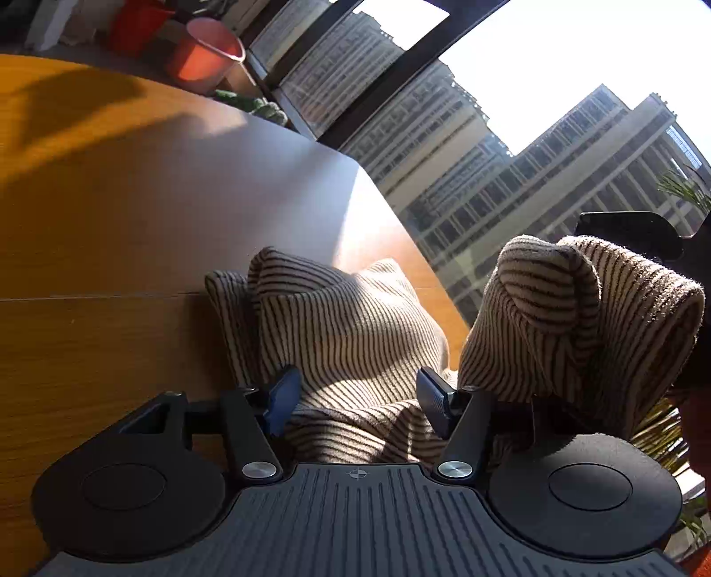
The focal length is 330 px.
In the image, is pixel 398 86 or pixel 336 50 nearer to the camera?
pixel 398 86

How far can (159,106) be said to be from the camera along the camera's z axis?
0.19 m

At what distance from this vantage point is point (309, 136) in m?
1.36

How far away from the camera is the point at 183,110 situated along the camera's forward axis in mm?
211

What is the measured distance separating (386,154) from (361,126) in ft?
0.56

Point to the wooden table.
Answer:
(89, 311)

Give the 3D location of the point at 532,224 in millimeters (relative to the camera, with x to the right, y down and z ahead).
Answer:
(579, -226, 973)

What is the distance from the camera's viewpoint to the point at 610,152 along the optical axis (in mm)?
791

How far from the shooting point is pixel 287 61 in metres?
1.45

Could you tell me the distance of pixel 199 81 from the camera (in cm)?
133.5

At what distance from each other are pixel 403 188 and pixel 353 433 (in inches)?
46.17

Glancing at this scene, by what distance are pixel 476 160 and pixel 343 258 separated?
1002 mm

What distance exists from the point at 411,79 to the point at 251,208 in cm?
123.2

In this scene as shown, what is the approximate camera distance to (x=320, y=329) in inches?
5.89

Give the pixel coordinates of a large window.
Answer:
[489, 156]

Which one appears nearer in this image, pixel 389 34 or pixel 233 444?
pixel 233 444

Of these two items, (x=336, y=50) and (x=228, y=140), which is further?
(x=336, y=50)

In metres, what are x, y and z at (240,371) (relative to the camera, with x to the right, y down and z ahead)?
(-0.050, 0.034, 0.133)

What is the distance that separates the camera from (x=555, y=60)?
81.8 cm
